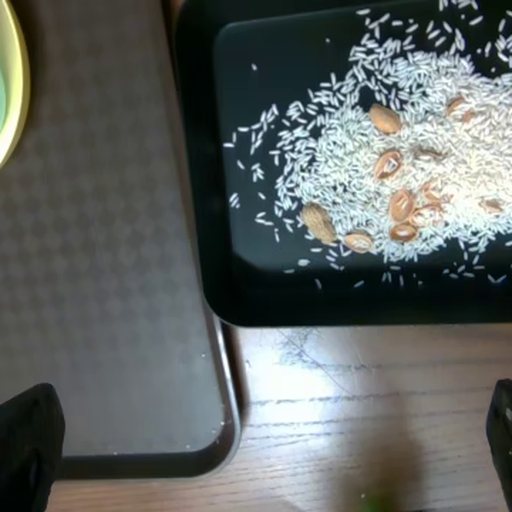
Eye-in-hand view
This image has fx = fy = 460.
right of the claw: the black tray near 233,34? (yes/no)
no
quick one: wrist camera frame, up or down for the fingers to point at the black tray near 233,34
up
